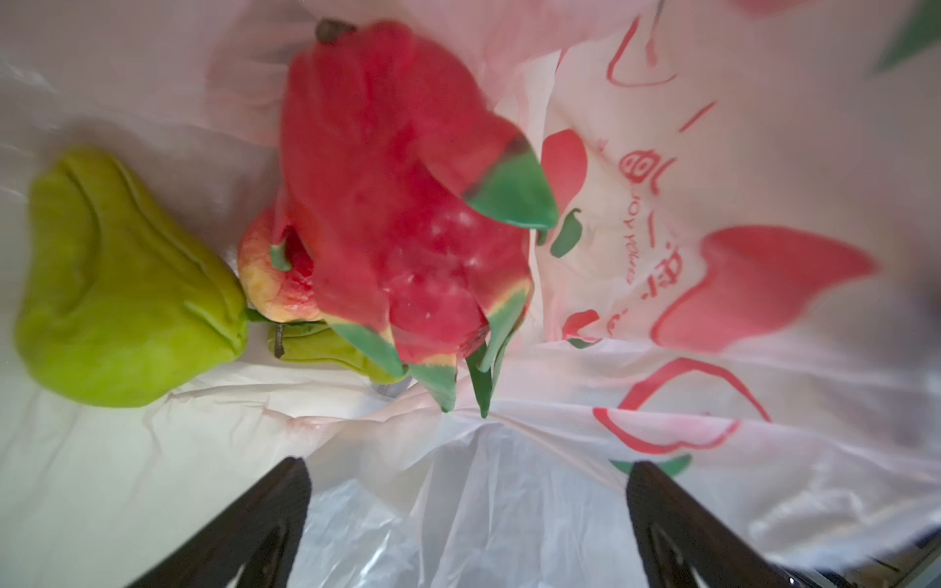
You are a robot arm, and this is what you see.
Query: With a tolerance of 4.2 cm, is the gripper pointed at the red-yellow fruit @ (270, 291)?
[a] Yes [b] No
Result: [b] No
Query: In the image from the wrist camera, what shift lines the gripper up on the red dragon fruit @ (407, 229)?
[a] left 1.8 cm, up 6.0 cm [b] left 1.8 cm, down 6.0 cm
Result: [a] left 1.8 cm, up 6.0 cm
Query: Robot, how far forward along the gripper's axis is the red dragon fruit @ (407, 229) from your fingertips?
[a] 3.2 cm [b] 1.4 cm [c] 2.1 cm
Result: [a] 3.2 cm
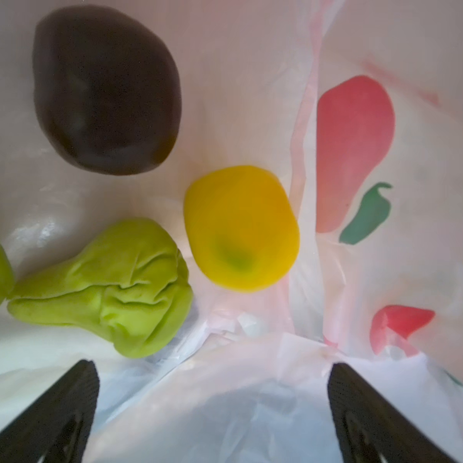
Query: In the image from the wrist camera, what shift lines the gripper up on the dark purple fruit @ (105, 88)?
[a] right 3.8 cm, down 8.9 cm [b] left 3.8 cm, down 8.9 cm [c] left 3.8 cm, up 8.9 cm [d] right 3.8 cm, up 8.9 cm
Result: [c] left 3.8 cm, up 8.9 cm
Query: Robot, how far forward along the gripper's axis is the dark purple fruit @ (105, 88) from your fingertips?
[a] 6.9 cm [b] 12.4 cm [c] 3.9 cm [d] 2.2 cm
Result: [c] 3.9 cm
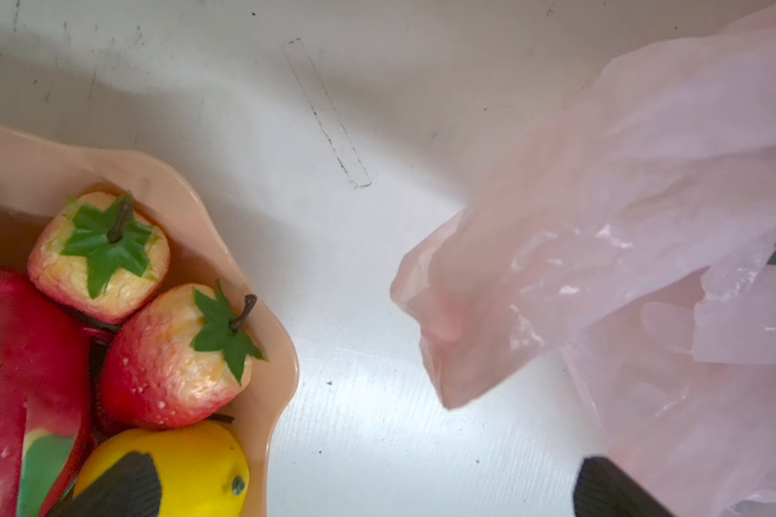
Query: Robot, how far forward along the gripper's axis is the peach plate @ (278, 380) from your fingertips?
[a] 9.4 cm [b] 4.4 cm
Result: [a] 9.4 cm
